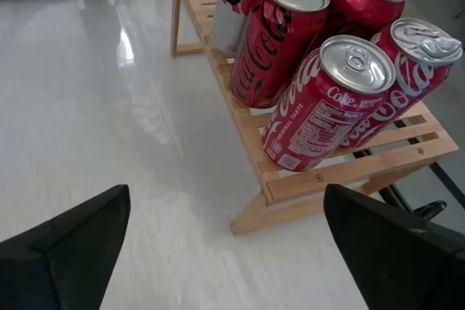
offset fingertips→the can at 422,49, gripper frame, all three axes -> 15.2 cm to the right, then 5.6 cm up, then 12.5 cm forward.
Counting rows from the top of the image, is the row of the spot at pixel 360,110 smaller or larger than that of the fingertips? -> Smaller.
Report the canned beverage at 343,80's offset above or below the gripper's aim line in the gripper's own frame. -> 3.6 cm up.
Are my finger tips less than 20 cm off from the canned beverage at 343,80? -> Yes.
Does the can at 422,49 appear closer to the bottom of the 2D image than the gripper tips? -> No.
